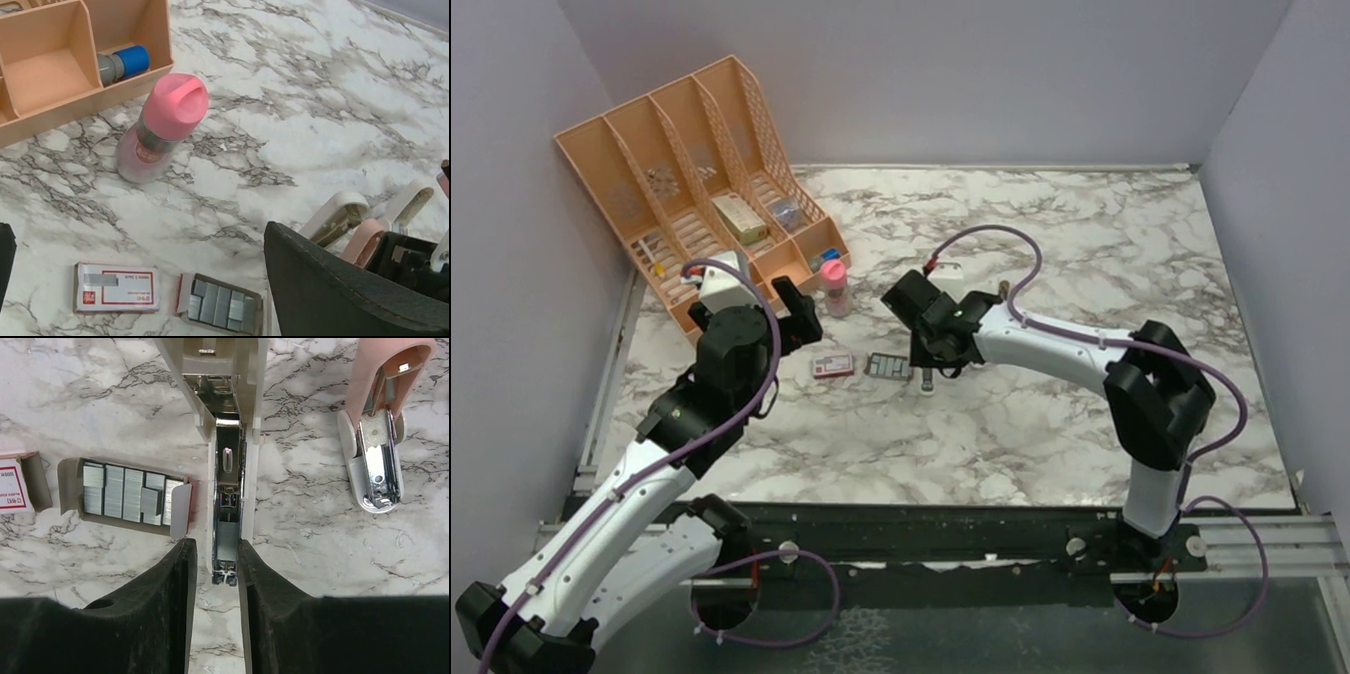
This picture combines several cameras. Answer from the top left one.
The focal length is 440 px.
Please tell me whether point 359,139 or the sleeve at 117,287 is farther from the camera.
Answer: point 359,139
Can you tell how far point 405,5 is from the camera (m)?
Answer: 0.727
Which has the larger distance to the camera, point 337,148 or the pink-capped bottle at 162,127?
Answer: point 337,148
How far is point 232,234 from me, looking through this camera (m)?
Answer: 0.435
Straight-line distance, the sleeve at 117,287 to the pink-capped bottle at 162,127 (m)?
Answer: 0.136
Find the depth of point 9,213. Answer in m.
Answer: 0.344
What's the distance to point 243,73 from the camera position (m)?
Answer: 0.526
